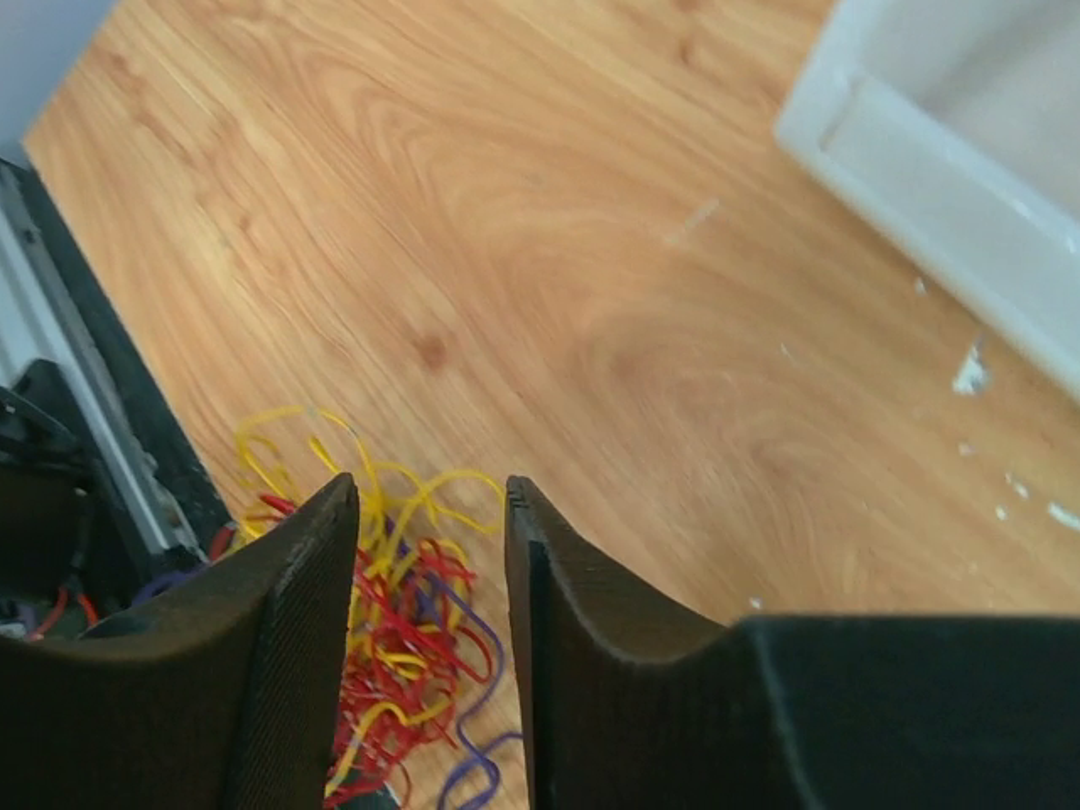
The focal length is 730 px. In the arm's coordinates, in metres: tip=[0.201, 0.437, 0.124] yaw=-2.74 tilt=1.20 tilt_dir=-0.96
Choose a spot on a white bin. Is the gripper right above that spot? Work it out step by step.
White bin: pixel (982, 118)
Where the gripper would land: (594, 539)
Offset right in the image: about 0.125 m
Offset up in the image: about 0.112 m
Image right, in the arm's axes = (cos(yaw), sin(yaw)) = (cos(-2.74), sin(-2.74)) = (-0.920, -0.391)
Image up, in the arm's axes = (-sin(yaw), cos(yaw)) = (0.391, -0.920)
Move = offset right * image right + offset up * image up = 0.125 * (-0.920, -0.391) + 0.112 * (0.391, -0.920) = (-0.071, -0.152) m
Target = tip + move = (0.201, 0.437) + (-0.071, -0.152) = (0.130, 0.285) m
Length of the move = sqrt((-0.071)^2 + (-0.152)^2) = 0.168 m
Lined up (within 0.02 m)? 0.168 >= 0.02, so no
